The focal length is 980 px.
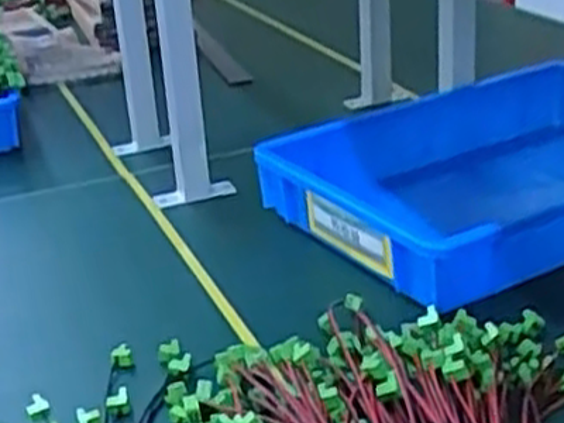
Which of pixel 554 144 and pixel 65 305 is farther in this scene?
pixel 554 144

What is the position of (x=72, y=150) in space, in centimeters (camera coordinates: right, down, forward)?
(-23.5, -6.9, 109.1)

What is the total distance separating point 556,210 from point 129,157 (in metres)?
0.554

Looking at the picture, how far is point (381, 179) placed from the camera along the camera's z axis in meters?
1.114

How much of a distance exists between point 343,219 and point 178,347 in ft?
0.721

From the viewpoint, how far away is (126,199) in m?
1.034

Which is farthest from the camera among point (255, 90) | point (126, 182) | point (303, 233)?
point (255, 90)

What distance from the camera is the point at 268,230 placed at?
40.59 inches

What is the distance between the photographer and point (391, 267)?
2.821 ft

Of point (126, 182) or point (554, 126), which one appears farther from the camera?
point (554, 126)

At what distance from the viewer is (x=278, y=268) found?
975mm

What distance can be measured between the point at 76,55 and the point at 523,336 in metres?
0.916

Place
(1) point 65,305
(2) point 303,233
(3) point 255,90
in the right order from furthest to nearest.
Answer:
(3) point 255,90
(2) point 303,233
(1) point 65,305

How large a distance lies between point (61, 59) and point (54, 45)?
2.5 centimetres

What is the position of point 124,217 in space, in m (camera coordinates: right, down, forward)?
(-0.157, 0.006, 0.976)

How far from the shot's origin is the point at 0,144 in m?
1.114

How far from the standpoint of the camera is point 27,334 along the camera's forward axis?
783 millimetres

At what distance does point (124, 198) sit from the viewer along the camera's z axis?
1039 mm

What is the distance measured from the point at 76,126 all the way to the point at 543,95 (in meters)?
0.564

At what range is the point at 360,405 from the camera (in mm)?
681

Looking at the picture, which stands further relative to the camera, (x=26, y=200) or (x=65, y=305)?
(x=26, y=200)

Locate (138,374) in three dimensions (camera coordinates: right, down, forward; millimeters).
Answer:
(-114, 129, 774)

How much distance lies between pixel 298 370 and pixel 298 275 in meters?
0.250
